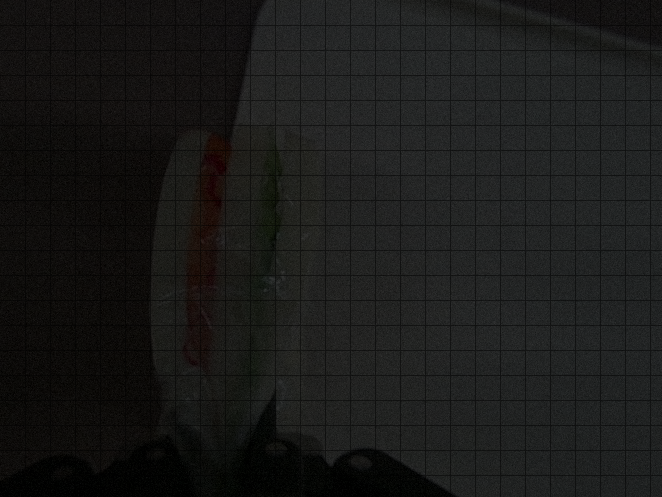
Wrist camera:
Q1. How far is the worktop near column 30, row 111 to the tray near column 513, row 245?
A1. 22.5 centimetres

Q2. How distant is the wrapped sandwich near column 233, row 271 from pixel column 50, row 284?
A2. 14.5 centimetres

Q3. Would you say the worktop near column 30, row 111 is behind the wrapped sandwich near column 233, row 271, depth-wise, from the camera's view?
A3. Yes

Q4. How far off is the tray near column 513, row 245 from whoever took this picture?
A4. 25.1 centimetres

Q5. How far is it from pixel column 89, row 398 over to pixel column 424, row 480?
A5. 19.6 centimetres

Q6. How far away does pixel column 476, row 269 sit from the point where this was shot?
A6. 25.2 centimetres

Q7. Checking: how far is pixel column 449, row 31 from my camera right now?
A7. 22.3 centimetres

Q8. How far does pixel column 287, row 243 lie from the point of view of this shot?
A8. 13.6 centimetres

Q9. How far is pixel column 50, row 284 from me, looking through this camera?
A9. 23.1 centimetres

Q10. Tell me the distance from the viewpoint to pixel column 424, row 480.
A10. 10.8 centimetres

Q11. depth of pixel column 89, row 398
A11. 24.6 centimetres

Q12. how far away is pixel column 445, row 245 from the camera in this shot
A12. 24.7 centimetres

